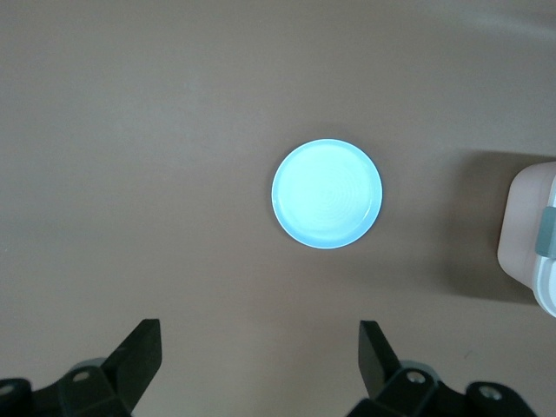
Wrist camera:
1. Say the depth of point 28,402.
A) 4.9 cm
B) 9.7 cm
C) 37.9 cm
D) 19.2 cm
B
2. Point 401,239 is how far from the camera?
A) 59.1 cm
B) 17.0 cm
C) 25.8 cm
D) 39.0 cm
A
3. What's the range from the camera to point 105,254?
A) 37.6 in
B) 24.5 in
B
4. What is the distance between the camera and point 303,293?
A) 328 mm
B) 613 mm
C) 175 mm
B
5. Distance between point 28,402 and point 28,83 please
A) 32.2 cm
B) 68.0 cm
B
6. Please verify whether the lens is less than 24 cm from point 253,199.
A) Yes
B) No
B
